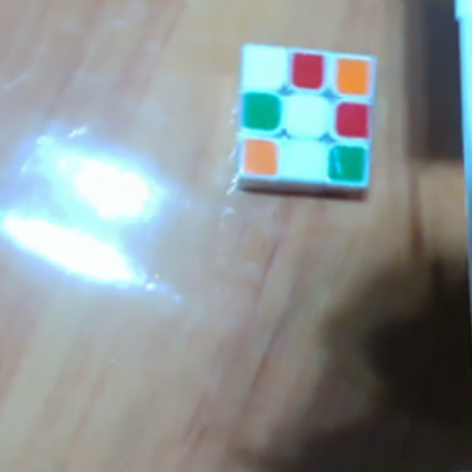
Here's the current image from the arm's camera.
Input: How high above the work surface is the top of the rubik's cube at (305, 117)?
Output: Measured up from the work surface, the highest point of the rubik's cube at (305, 117) is at 5.7 centimetres.
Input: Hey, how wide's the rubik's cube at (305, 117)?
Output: The rubik's cube at (305, 117) has a width of 5.6 centimetres.
